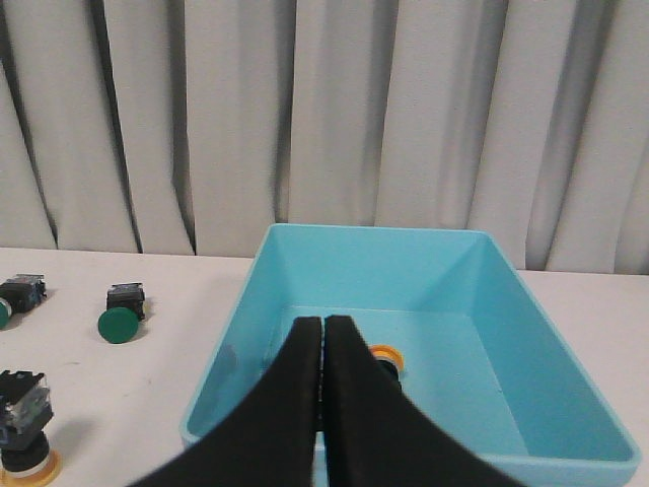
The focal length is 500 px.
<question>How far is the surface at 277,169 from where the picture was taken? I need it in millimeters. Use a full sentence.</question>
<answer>The surface at 277,169 has a depth from the camera of 653 mm.</answer>
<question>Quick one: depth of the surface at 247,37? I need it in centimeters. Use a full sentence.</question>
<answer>In this image, the depth of the surface at 247,37 is roughly 56.8 cm.</answer>
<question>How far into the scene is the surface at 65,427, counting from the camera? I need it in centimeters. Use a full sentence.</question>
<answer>Relative to the camera, the surface at 65,427 sits at a depth of 40.5 cm.</answer>
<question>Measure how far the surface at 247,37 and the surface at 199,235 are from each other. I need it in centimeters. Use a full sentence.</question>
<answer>The actual distance between the surface at 247,37 and the surface at 199,235 is close to 27.2 cm.</answer>
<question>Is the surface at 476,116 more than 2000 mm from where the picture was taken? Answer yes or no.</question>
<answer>No</answer>
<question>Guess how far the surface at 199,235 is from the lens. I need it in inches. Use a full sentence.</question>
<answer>The z-distance from the camera to the surface at 199,235 is 27.3 in.</answer>
